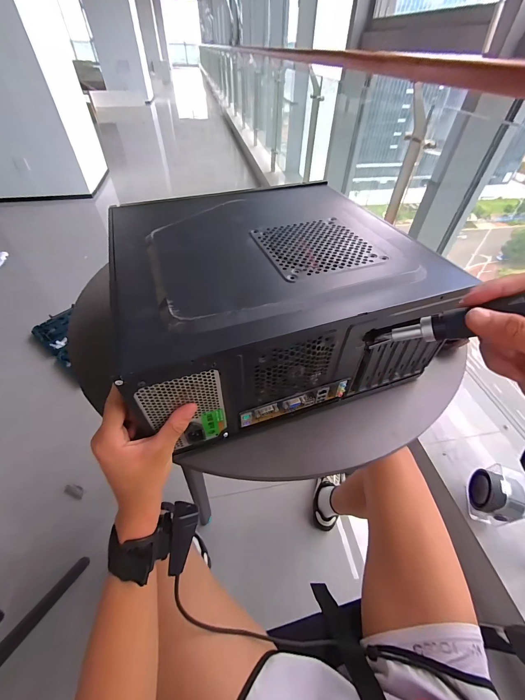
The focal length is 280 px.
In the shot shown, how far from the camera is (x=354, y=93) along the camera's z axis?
5.248 ft

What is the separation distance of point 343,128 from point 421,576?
2.224 meters

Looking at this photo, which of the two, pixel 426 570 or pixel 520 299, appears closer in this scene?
pixel 520 299

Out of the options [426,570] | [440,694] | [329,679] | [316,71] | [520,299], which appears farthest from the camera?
[316,71]

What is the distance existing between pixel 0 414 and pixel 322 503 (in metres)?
1.601

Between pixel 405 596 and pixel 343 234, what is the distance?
0.549 meters

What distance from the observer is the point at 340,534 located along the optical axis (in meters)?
0.974

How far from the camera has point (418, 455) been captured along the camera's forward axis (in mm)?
961

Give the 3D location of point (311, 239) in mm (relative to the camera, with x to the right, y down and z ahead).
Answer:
(67, -150, 379)

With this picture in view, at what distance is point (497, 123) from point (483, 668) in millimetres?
1430

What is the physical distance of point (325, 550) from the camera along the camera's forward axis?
910mm

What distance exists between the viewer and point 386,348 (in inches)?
14.30

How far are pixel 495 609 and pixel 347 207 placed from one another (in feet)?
3.448

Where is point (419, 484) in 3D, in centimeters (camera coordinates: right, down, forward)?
(29.4, 25.1, 52.4)

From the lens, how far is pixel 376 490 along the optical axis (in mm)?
535

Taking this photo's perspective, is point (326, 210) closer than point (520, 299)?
No

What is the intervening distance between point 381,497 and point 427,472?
1.785 ft

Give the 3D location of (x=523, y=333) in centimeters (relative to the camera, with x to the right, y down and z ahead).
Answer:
(17.6, -1.1, 18.8)

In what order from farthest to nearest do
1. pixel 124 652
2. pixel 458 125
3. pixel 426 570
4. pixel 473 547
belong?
pixel 458 125 → pixel 473 547 → pixel 426 570 → pixel 124 652

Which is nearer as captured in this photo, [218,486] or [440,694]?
[440,694]

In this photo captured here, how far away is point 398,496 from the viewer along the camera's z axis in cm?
50.9

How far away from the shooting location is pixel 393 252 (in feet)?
1.176

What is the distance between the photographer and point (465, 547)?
80.8cm
